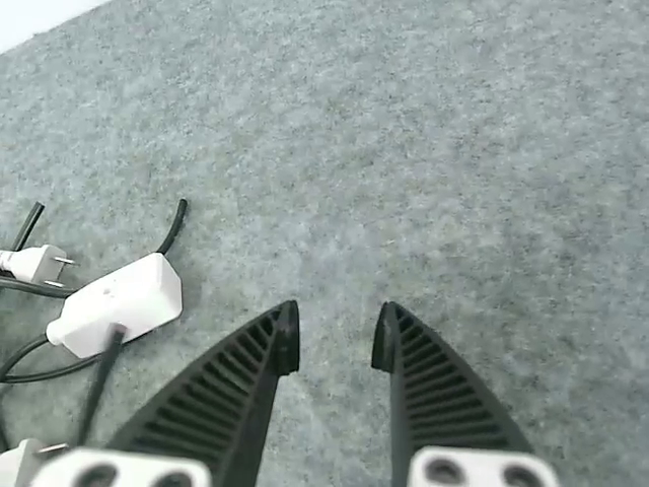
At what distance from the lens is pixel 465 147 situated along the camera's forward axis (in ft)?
0.71

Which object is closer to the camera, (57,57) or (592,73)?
(592,73)

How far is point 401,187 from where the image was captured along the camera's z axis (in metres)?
0.22

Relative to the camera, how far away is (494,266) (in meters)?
0.19

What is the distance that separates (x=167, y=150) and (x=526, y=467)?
24.5cm

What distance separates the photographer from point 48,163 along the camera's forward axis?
0.929 ft

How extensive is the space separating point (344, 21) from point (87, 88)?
6.97 inches

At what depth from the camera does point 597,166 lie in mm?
197

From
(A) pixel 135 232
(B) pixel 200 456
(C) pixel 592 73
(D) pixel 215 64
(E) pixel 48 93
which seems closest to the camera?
(B) pixel 200 456

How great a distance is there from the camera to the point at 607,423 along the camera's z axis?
0.16 metres

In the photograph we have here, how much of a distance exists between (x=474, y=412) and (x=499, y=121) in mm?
168

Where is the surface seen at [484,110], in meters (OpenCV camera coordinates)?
(0.073, -0.065, 0.224)

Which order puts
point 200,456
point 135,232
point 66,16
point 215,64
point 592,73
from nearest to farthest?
1. point 200,456
2. point 592,73
3. point 135,232
4. point 215,64
5. point 66,16

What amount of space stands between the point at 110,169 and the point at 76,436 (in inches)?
5.74

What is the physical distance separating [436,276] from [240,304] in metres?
0.09

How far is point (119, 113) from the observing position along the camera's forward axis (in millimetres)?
289

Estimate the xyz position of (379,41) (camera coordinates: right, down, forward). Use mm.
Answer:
(26, -116, 262)

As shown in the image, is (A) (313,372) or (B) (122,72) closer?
(A) (313,372)

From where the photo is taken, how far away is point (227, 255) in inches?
8.75

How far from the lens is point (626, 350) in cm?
16.4

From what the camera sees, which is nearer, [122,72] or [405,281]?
[405,281]

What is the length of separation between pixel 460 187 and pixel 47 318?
0.21m

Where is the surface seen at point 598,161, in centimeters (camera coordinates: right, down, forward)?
(11.4, -3.5, 19.8)
